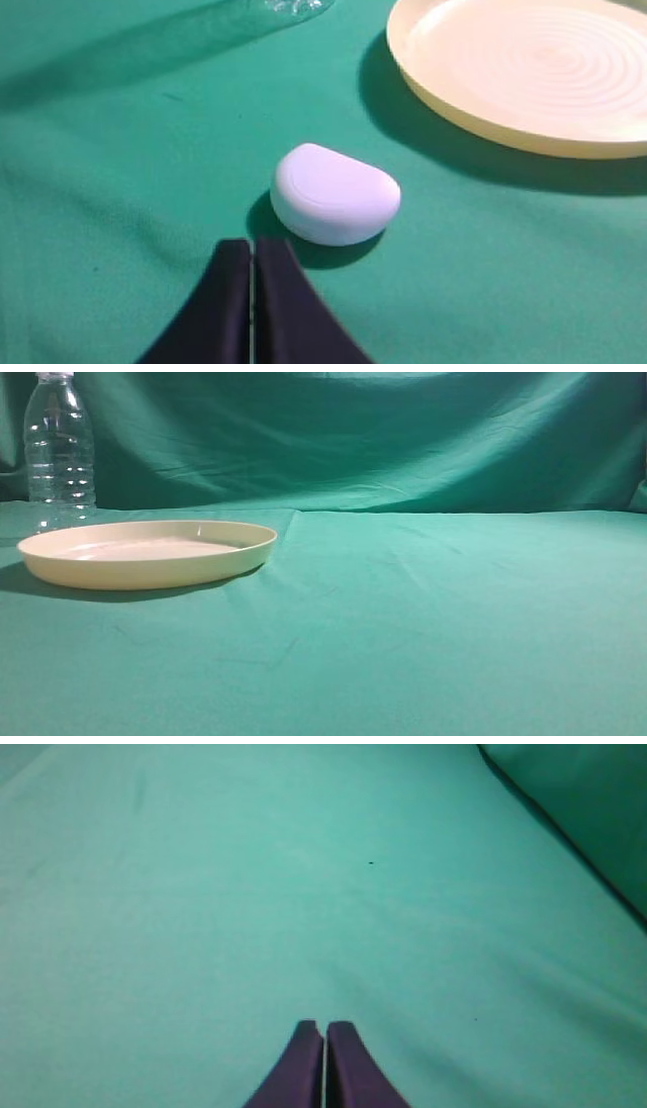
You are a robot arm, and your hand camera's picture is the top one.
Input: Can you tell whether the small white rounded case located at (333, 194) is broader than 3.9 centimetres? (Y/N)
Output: Y
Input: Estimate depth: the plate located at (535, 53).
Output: It's 36.1 centimetres away.
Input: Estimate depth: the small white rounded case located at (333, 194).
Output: The small white rounded case located at (333, 194) sits about 27.1 centimetres away.
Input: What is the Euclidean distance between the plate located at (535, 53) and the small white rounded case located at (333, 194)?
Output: Close to 17.3 centimetres.
